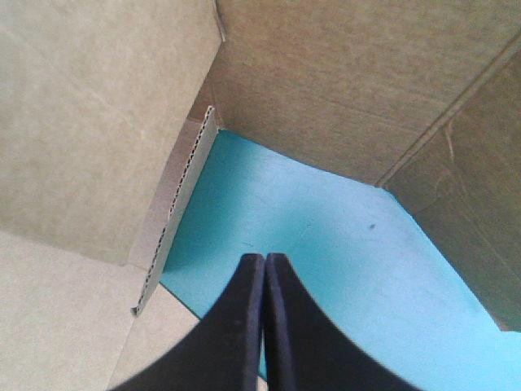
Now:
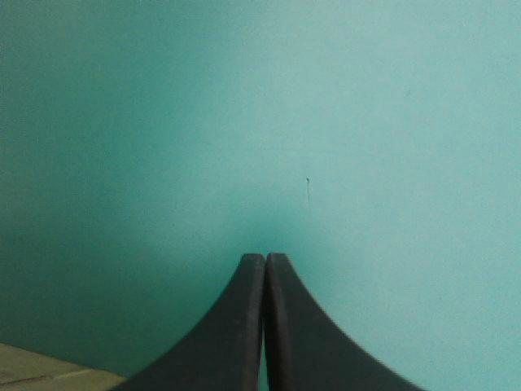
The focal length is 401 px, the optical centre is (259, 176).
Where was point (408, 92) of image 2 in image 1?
out of view
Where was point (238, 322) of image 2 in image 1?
on the gripper
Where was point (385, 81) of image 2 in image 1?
out of view
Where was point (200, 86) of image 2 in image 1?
out of view
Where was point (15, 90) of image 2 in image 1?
out of view
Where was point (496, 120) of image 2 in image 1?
out of view
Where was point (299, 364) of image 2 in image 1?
on the gripper
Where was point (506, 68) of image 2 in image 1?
out of view
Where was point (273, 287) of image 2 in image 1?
on the gripper
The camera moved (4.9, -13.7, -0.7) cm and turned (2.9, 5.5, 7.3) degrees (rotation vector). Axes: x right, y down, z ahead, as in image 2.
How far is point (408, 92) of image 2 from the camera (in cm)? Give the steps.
Same point in image 1: out of view, so can't triangulate
Estimated depth ≈ 26.9 cm
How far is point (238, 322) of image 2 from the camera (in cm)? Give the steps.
Same point in image 1: it moves with the camera, so can't triangulate
Estimated depth ≈ 8.1 cm
